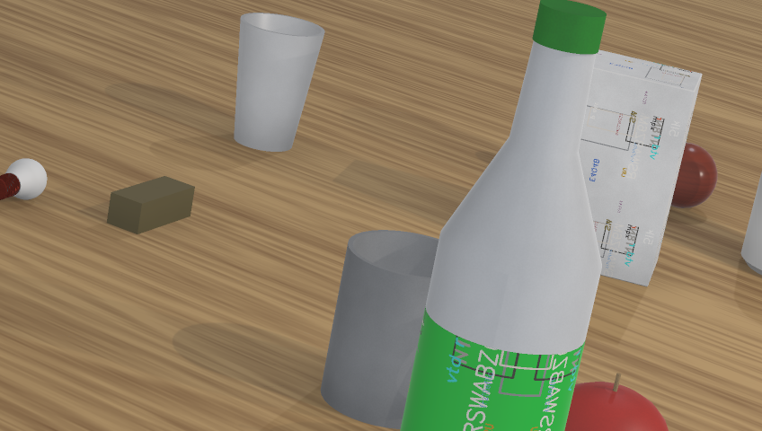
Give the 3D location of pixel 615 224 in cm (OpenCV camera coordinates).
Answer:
(17.6, 0.7, 143.9)

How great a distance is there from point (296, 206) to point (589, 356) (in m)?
0.30

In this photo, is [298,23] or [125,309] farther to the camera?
[298,23]

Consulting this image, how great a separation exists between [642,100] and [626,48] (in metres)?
0.86

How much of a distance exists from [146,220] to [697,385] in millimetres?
401

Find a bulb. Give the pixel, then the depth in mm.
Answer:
(23, 180), 1360 mm

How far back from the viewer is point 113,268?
1283mm

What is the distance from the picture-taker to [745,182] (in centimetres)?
178.2

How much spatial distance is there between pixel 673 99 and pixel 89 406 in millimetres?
536

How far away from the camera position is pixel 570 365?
0.88 meters

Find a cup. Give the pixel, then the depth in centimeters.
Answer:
[273,78], 157.5 centimeters

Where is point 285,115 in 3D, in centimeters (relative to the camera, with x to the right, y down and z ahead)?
(-7.9, -8.3, 159.2)

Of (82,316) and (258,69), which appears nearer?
(82,316)

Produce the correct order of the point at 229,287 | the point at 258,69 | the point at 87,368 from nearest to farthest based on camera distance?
the point at 87,368
the point at 229,287
the point at 258,69

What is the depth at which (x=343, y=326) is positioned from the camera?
1.12m

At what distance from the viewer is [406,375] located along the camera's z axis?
1.11 m

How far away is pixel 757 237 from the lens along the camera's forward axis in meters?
1.52

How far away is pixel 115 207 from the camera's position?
4.458 ft

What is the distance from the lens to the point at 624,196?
143.2 centimetres
